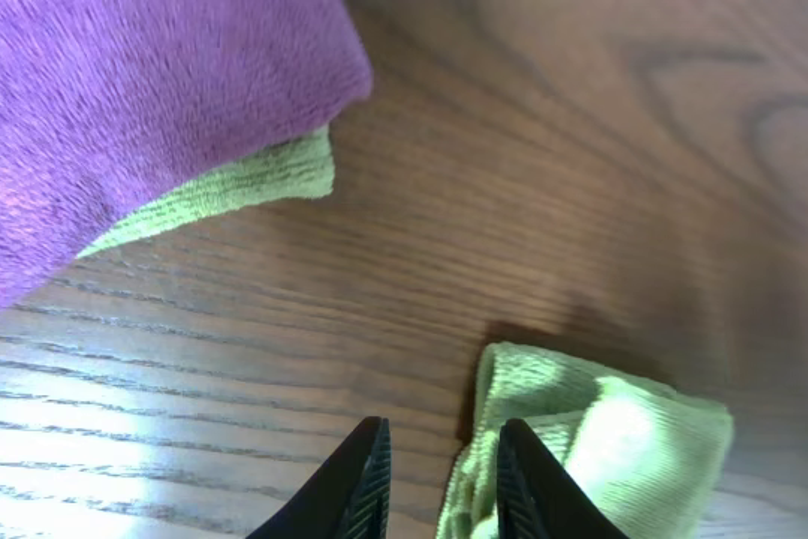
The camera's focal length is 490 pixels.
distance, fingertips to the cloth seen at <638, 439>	152mm
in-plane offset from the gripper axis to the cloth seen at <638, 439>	87mm right, then 88mm down
